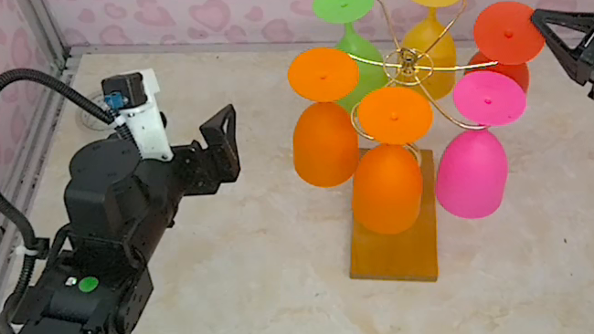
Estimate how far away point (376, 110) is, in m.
0.697
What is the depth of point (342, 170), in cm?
79.2
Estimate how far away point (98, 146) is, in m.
0.582
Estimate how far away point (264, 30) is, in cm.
123.8
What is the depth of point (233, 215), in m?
1.015
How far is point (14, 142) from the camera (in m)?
1.133
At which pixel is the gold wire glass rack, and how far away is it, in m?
(374, 256), 0.947 m
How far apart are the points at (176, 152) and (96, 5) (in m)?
0.636
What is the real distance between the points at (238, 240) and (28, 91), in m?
0.490
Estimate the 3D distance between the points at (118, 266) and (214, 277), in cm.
38.7
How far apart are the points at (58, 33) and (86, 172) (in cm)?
75.7
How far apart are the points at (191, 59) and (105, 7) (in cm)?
17.2
